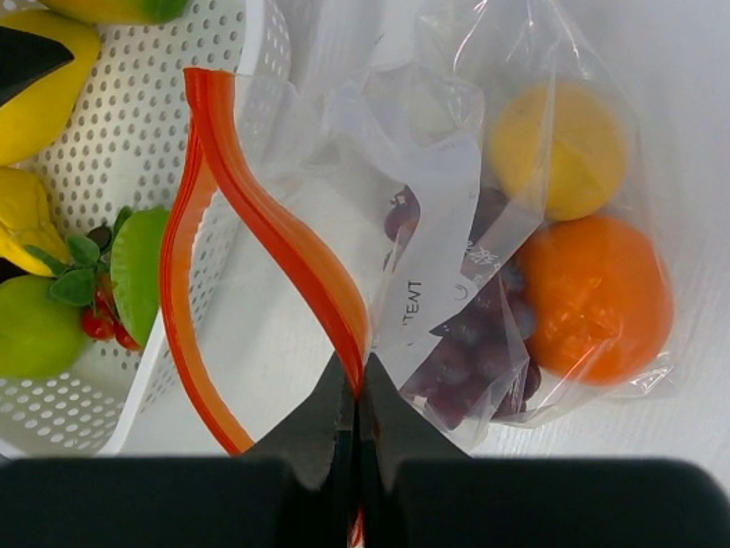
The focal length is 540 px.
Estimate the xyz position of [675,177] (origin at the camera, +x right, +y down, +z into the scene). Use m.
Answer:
(0.162, -0.050, 0.283)

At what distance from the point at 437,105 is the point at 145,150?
0.205 meters

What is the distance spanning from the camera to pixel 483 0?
0.986 feet

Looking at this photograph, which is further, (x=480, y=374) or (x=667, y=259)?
(x=667, y=259)

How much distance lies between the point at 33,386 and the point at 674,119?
45.0cm

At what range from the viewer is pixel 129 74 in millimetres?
372

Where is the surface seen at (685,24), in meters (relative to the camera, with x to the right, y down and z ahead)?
(0.160, -0.125, 0.273)

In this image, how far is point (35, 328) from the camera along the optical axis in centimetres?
35.8

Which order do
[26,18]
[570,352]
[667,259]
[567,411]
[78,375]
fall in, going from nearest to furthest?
[570,352]
[667,259]
[567,411]
[26,18]
[78,375]

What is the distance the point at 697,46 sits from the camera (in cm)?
27.3

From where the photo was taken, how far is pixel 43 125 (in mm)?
362

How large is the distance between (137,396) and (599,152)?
278 millimetres

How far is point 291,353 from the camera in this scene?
1.207 ft

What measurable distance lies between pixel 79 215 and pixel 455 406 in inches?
12.20

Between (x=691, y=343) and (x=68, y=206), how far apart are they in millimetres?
425

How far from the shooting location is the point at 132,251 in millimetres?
332

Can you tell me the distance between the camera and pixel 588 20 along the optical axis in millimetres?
286

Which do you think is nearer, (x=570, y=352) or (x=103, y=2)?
(x=570, y=352)

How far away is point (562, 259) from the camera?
263 millimetres

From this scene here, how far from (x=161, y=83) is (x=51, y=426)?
24.7 centimetres

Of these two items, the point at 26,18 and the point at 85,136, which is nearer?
the point at 26,18

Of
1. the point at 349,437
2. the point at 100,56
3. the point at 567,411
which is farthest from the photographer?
the point at 100,56

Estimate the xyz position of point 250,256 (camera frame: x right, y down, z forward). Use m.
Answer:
(-0.077, -0.012, 0.367)
